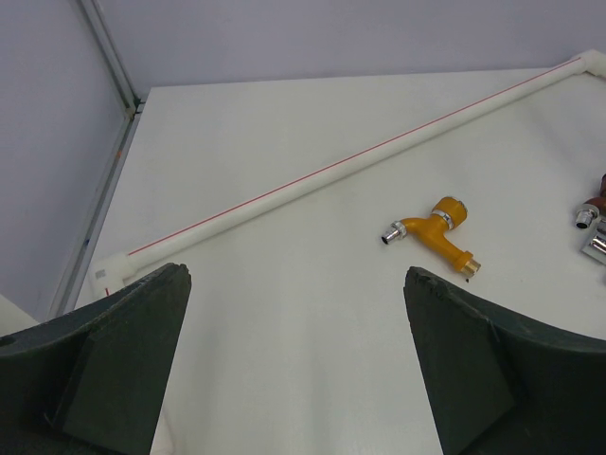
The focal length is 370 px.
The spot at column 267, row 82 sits 69.2 cm from the camera.
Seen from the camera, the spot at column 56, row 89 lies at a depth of 50.7 cm.
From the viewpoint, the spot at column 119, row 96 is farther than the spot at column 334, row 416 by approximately 33.2 cm.
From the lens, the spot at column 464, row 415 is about 9.7 cm away.
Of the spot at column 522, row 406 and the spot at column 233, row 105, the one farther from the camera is the spot at column 233, row 105.
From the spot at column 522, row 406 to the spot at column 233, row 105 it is 65.4 cm.
